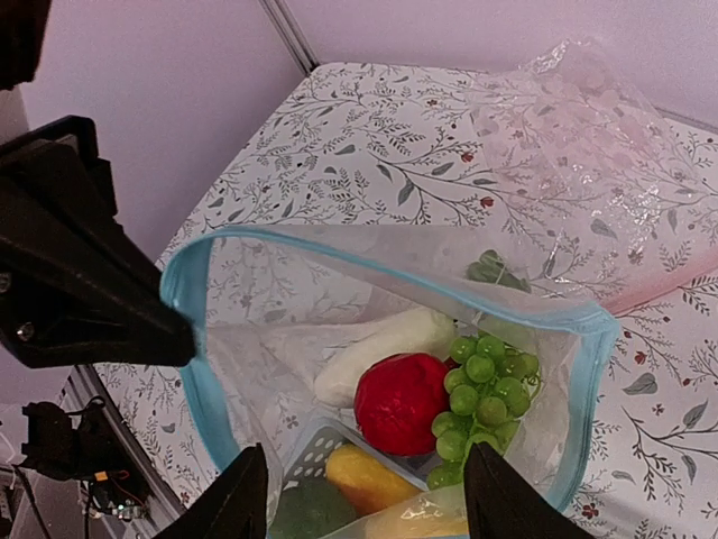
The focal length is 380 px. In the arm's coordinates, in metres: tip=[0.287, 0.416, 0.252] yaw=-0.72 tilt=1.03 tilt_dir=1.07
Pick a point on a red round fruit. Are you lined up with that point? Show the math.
Red round fruit: at (399, 398)
Going straight down, the gripper lands at: (466, 467)
Gap right in the picture ≈ -0.026 m
Gap up in the picture ≈ 0.046 m
Picture right, in the arm's axes = (cos(yaw), sin(yaw)) = (cos(-0.72), sin(-0.72)) = (0.752, -0.659)
Picture up, in the arm's axes = (-sin(yaw), cos(yaw)) = (0.659, 0.752)
Move = gap right · picture right + gap up · picture up = -0.026 · (0.752, -0.659) + 0.046 · (0.659, 0.752) = (0.011, 0.052) m
New position = tip + move = (0.287, 0.416) + (0.011, 0.052) = (0.298, 0.468) m
Distance to move = √(0.011² + 0.052²) = 0.053 m
Lined up (within 0.02 m)? 0.053 ≥ 0.02, so no
